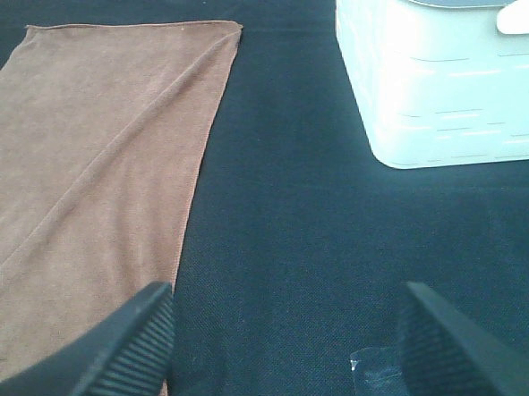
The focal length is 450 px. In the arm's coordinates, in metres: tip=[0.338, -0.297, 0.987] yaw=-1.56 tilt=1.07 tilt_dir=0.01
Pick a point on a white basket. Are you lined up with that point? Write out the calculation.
White basket: pixel (456, 89)
Spot straight below the gripper: below the picture
Gap right in the picture ~ 0.146 m
Gap up in the picture ~ 0.256 m
Picture right, in the arm's axes = (cos(yaw), sin(yaw)) = (cos(-1.56), sin(-1.56)) = (0.011, -1.000)
Picture up, in the arm's axes = (-sin(yaw), cos(yaw)) = (1.000, 0.011)
Move = gap right * picture right + gap up * picture up = 0.146 * (0.011, -1.000) + 0.256 * (1.000, 0.011) = (0.258, -0.143) m
Goal = tip + move = (0.338, -0.297) + (0.258, -0.143) = (0.596, -0.440) m
Length of the move = sqrt(0.258**2 + (-0.143)**2) = 0.295 m
Lined up (within 0.02 m)? 0.295 >= 0.02, so no
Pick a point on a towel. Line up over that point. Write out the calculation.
Towel: pixel (99, 171)
Spot straight below the gripper: below the picture
Gap right in the picture ~ -0.195 m
Gap up in the picture ~ 0.289 m
Picture right, in the arm's axes = (cos(yaw), sin(yaw)) = (cos(-1.56), sin(-1.56)) = (0.011, -1.000)
Picture up, in the arm's axes = (-sin(yaw), cos(yaw)) = (1.000, 0.011)
Move = gap right * picture right + gap up * picture up = -0.195 * (0.011, -1.000) + 0.289 * (1.000, 0.011) = (0.287, 0.198) m
Goal = tip + move = (0.338, -0.297) + (0.287, 0.198) = (0.625, -0.099) m
Length of the move = sqrt(0.287**2 + 0.198**2) = 0.349 m
Lined up to begin with (within 0.02 m)? 0.349 >= 0.02, so no
